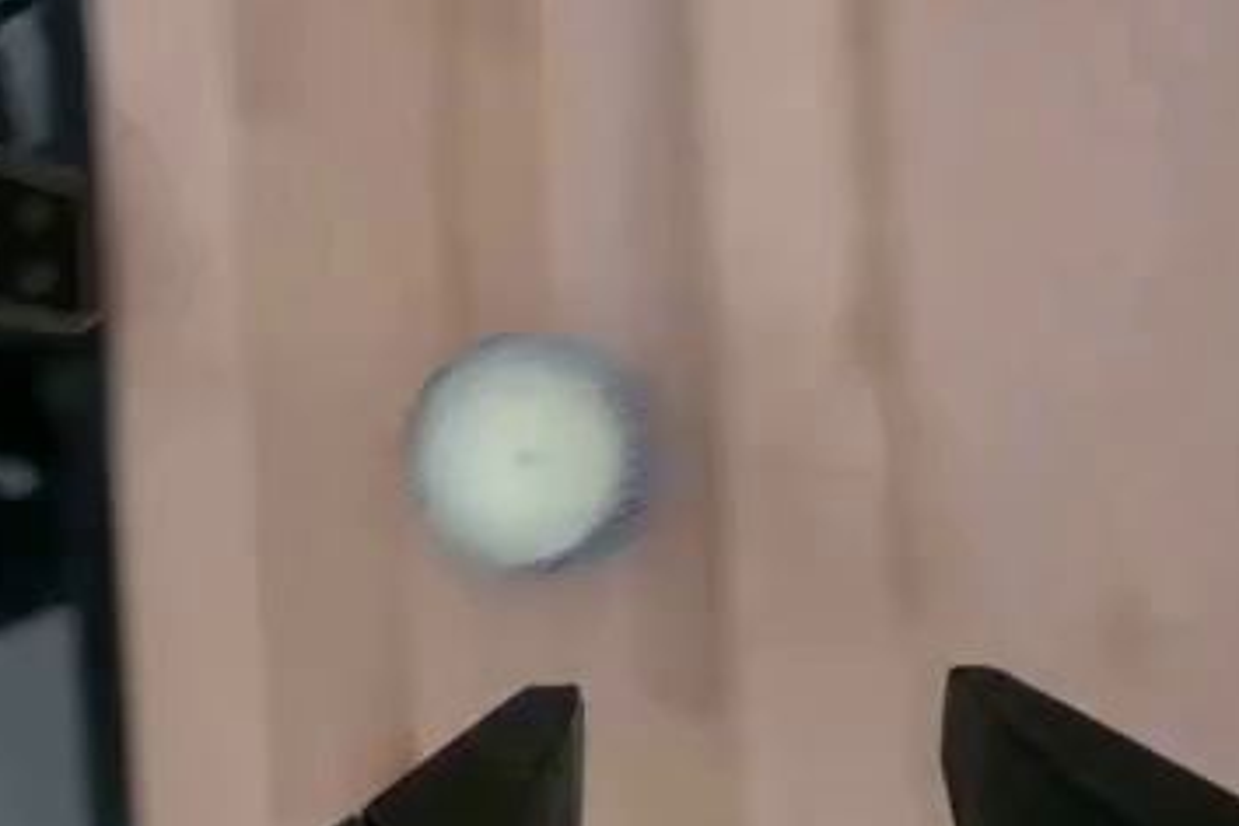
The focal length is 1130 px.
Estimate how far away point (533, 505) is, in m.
0.29
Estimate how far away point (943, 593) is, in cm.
30.4
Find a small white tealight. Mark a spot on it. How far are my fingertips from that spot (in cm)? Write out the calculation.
Where the fingertips would meet: at (762, 713), depth ≈ 10.9 cm
Small white tealight: at (526, 442), depth ≈ 29.0 cm
Ahead = object depth - fingertip depth = 29.0 - 10.9 = 18.1 cm
Right of the fingertips ≈ -4.3 cm
Down from the fingertips ≈ -3.9 cm
Straight-line distance = √(ahead² + right² + down²) = √(18.1² + (-4.3)² + (-3.9)²) = 19.0 cm
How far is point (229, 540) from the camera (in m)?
0.34
